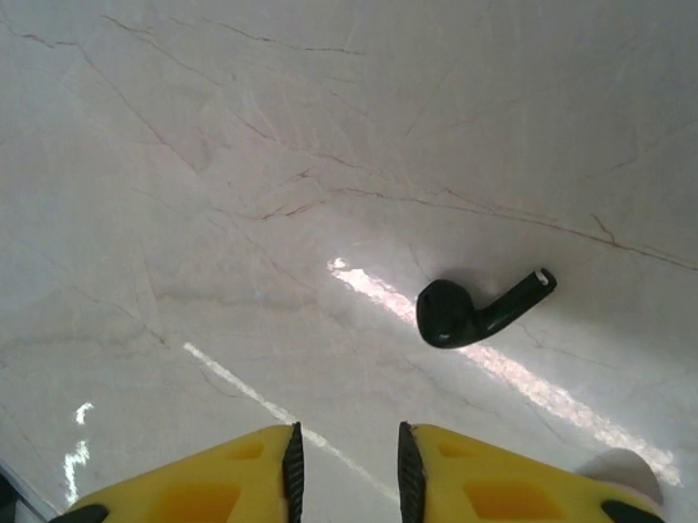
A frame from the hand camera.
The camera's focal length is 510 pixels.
range to point <53, 182>: 185 millimetres
point <554, 42> z distance from camera: 100 millimetres
point <336, 237>-point <445, 76> closer to camera: point <445, 76>
point <391, 132> camera range: 121 millimetres
point <266, 233> range from camera: 147 millimetres
point <207, 321> depth: 168 millimetres
